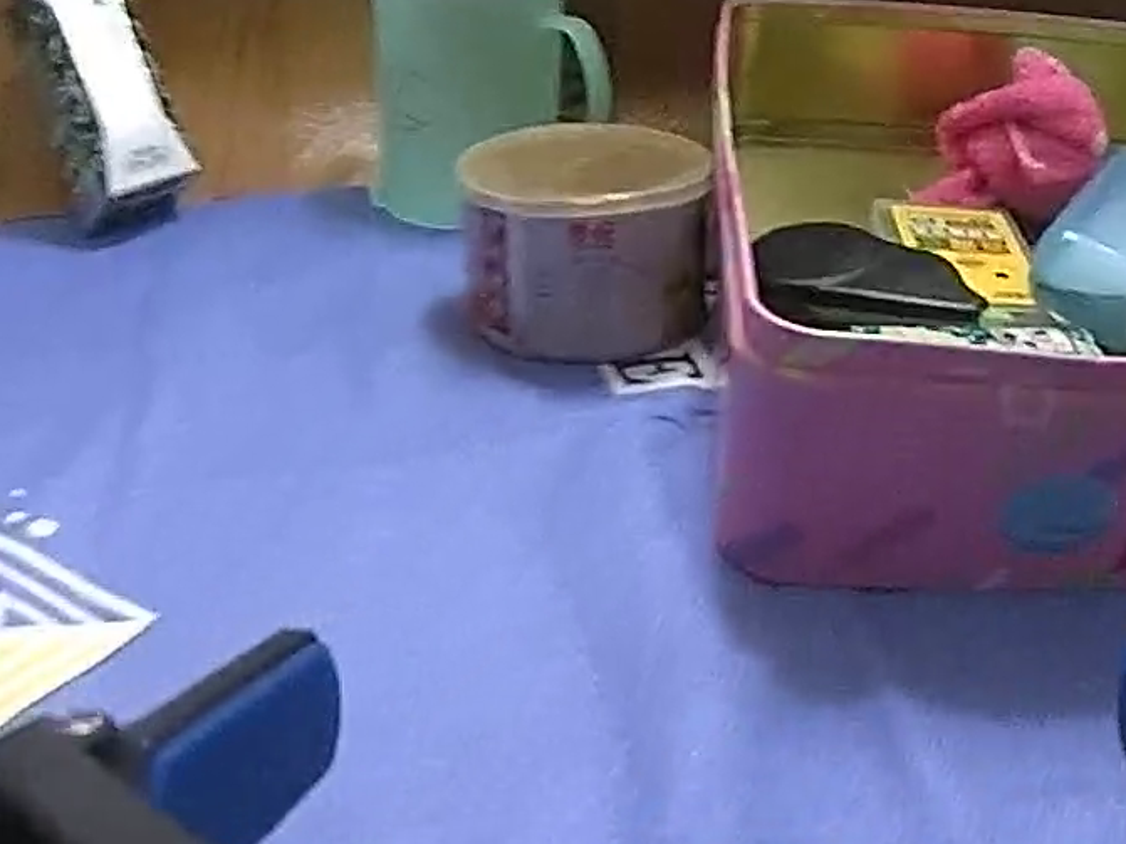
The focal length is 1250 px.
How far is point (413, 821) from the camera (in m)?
0.23
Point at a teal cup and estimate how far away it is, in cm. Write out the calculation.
Location: (467, 57)
Edges: (377, 98), (612, 96)
Size in pixels = √((612 - 377)² + (98 - 96)²) = 235 px
Real size ≈ 9.5 cm
Distance = focal length · real size / size in pixels = 1250 · 9.5 / 235 = 50.5 cm
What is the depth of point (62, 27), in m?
0.45
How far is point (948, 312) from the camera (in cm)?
37.4
